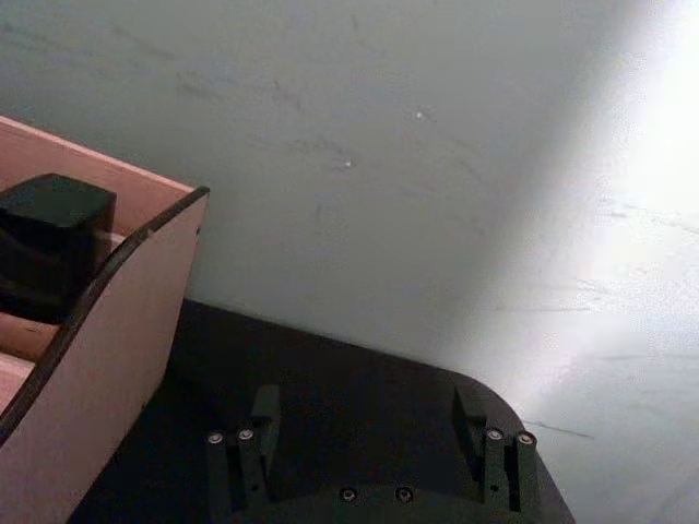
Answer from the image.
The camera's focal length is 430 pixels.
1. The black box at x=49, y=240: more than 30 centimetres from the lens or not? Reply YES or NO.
NO
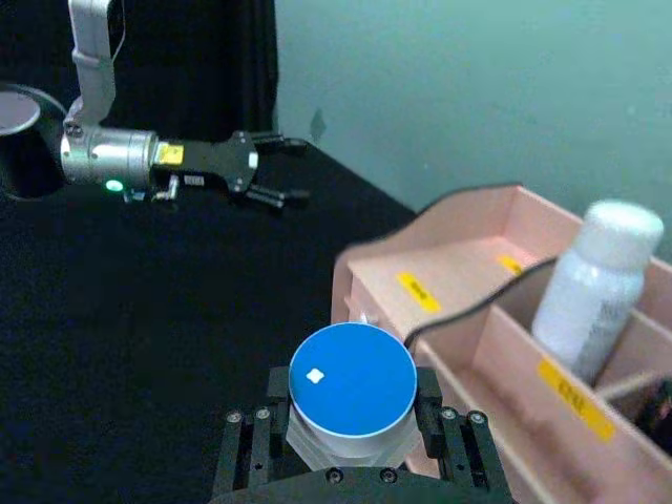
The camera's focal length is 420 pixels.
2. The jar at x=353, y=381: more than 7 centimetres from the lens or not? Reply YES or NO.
YES
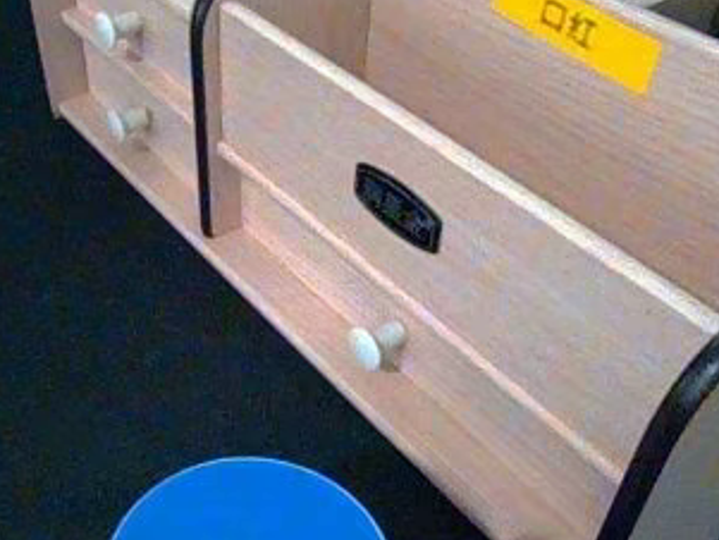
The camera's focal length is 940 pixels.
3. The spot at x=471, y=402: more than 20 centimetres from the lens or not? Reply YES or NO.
YES
